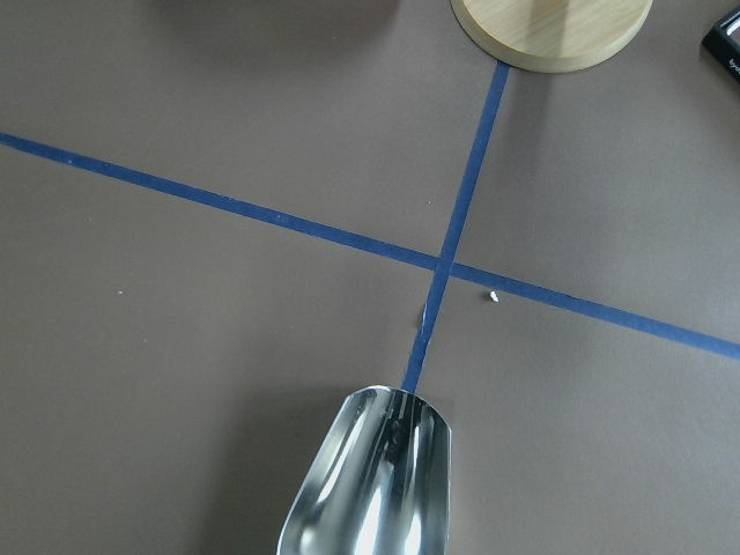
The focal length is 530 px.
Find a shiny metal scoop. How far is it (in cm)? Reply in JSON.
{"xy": [374, 496], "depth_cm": 33.0}
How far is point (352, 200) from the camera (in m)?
0.38
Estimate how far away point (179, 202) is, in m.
0.39
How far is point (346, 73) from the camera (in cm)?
39.8
